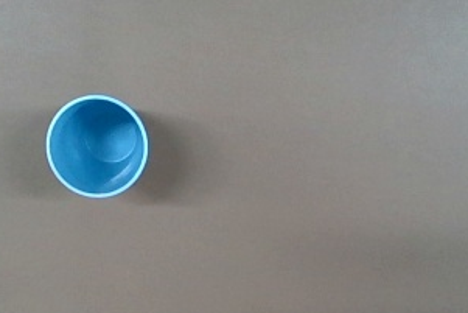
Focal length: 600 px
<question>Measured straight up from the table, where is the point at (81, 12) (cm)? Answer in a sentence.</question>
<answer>It's 0 cm up.</answer>
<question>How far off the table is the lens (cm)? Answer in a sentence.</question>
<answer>The camera is at 58 cm.</answer>
